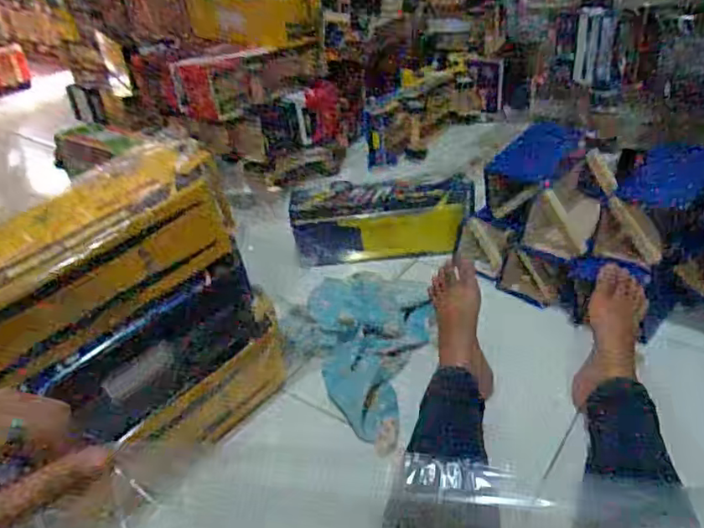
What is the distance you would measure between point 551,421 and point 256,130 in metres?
0.873

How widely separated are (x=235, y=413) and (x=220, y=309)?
15.4cm

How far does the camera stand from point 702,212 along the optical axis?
2.921ft

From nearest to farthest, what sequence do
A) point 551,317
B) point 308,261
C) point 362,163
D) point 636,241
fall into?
1. point 636,241
2. point 551,317
3. point 308,261
4. point 362,163

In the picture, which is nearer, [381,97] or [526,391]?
[526,391]

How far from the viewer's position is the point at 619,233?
0.883 meters

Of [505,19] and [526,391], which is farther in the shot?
[505,19]

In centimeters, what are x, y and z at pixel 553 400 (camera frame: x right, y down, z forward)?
(35.4, 23.9, 98.6)

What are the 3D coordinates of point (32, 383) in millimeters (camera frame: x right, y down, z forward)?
(-330, 124, 622)

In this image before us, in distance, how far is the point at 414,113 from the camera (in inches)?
62.00

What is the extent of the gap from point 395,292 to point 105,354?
463mm

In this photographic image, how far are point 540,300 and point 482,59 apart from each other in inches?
37.79

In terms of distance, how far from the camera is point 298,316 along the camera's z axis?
0.958 meters

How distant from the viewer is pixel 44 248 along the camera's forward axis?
0.632 m

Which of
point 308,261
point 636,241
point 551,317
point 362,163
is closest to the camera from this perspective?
point 636,241

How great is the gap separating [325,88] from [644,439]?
1.094 metres

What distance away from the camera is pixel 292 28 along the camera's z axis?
134.4cm

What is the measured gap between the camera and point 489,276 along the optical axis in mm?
1061

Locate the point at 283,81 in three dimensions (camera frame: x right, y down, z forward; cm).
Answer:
(-15.4, -41.5, 132.2)

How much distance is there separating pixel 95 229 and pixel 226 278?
0.588 feet

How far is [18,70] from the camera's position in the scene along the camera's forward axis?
7.856 ft

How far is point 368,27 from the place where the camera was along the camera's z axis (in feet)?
5.414

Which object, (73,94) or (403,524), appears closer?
(403,524)
